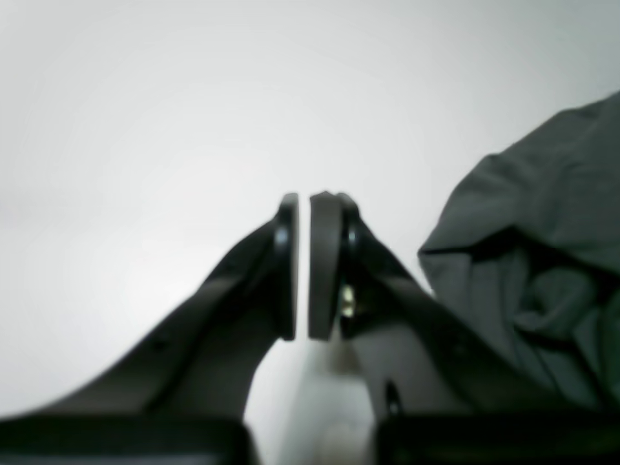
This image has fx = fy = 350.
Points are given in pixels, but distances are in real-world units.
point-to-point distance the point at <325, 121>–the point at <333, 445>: 13.9 centimeters
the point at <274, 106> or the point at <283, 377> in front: The point at <283, 377>
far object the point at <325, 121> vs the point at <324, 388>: The point at <325, 121>
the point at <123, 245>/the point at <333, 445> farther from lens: The point at <123, 245>
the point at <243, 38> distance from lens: 19.1 centimeters
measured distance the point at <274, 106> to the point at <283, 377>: 12.5 centimeters
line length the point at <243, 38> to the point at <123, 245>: 12.7 centimeters
